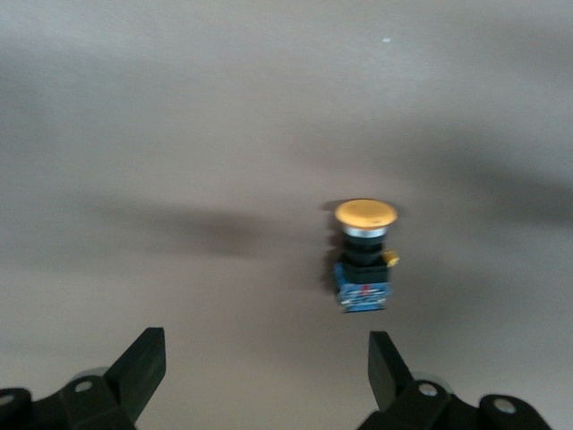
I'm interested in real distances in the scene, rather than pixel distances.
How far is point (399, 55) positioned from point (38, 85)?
0.228m

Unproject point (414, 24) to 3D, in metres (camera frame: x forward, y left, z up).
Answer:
(0.217, -0.079, 0.123)

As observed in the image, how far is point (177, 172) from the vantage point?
238mm

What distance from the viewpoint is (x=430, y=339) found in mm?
307

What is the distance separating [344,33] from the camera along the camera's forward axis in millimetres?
216

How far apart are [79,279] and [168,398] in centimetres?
13.2

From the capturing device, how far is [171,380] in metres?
0.299

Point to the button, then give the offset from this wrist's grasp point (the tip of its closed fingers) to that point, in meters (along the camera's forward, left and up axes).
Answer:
[363,254], offset (0.072, -0.061, 0.038)

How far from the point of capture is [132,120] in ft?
0.733

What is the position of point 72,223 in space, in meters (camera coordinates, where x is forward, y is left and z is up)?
(0.244, 0.153, -0.003)

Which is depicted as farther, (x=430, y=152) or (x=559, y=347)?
(x=559, y=347)

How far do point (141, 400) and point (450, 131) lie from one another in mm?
242

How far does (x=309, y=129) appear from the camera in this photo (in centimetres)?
23.5

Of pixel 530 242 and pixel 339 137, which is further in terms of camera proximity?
pixel 530 242

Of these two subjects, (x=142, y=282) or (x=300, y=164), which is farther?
(x=142, y=282)

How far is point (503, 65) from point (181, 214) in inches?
9.56

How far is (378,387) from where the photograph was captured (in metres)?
0.135

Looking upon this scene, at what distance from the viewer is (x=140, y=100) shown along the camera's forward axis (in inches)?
8.66
